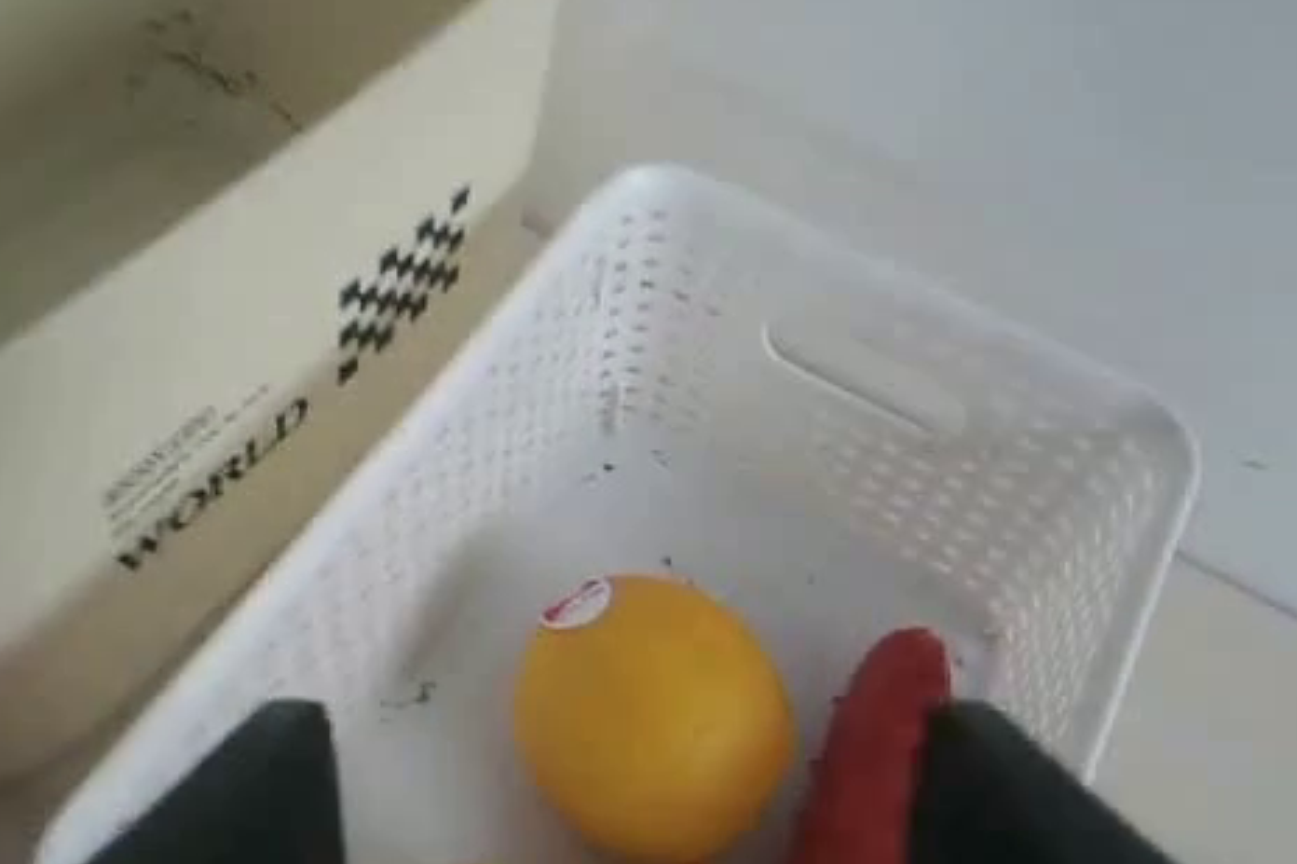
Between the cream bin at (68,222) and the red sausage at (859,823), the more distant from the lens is the cream bin.
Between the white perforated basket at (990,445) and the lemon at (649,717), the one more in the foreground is the lemon.
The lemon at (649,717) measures 0.056 m across.
